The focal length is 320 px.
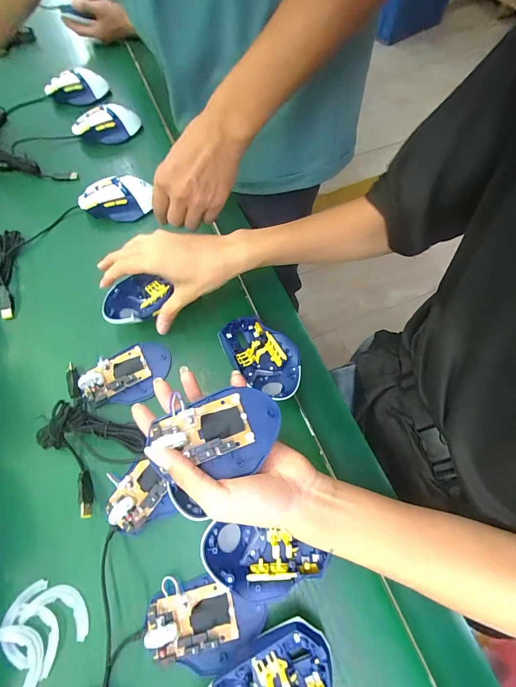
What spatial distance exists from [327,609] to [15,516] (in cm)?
34.7

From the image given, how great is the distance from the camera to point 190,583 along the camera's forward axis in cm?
31.1

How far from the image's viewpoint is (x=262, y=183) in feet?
1.525

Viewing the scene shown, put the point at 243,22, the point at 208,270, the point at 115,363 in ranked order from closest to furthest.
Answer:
the point at 208,270, the point at 115,363, the point at 243,22

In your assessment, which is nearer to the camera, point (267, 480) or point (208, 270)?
point (267, 480)

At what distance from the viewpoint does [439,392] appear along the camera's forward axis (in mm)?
316

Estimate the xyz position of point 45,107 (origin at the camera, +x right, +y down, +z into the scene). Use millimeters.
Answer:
(-424, -472, 634)

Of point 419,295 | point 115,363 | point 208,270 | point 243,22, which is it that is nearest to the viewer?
point 208,270

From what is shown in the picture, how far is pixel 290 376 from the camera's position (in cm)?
37.2

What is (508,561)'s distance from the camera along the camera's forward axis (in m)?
0.246

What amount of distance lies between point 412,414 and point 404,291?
1027 millimetres

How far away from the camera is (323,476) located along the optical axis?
0.272 meters

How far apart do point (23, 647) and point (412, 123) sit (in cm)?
283.7

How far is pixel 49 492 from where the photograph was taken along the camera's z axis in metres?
0.349

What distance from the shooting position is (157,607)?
295 mm

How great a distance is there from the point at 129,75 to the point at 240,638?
1121 mm

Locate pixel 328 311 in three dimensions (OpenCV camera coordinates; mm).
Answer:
(285, -132, 1290)

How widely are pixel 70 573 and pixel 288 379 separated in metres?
0.293

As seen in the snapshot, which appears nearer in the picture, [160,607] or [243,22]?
[160,607]

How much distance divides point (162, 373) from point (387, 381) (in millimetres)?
284

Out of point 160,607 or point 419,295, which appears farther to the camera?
point 419,295

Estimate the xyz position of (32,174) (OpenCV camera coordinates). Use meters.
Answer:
(-0.395, -0.296, 0.555)

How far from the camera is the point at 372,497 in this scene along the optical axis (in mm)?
274
